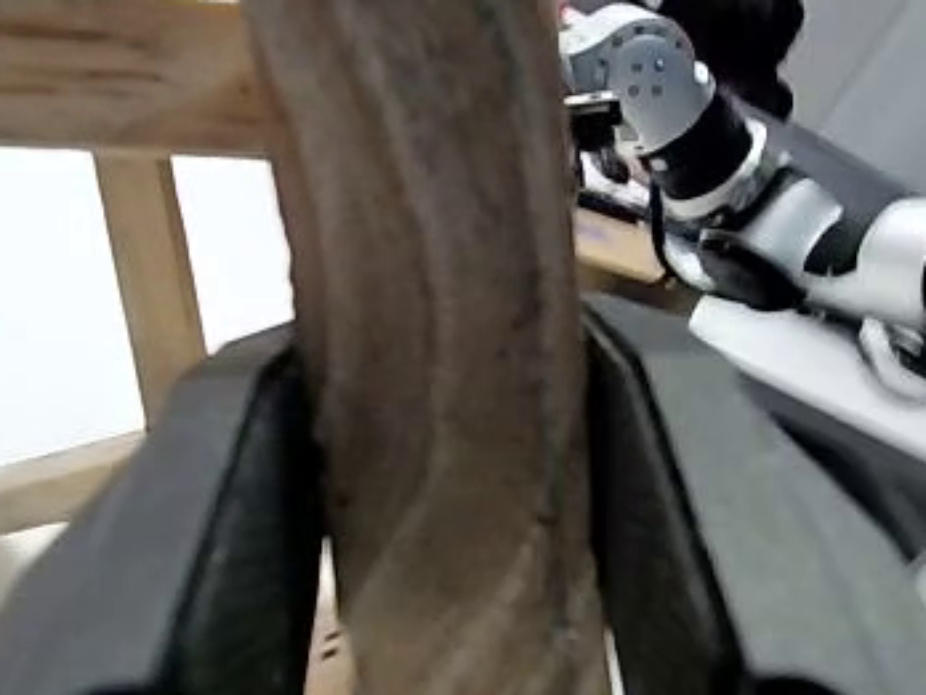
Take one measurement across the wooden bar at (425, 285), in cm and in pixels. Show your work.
Physical size: about 2.6 cm
Endpoints: (295, 298), (573, 271)
Size in the image = sqrt((573 - 295)^2 + (298 - 271)^2) = 279 px
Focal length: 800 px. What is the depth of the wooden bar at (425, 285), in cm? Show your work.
Distance from the camera = focal length * physical size / size in the image = 800 * 2.6 / 279 = 7.5 cm
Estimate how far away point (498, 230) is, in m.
0.074
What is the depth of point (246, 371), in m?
0.076
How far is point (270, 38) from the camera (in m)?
0.074
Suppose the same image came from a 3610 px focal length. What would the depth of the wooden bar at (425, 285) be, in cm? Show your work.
Distance from the camera = focal length * physical size / size in the image = 3610 * 2.6 / 279 = 33.6 cm
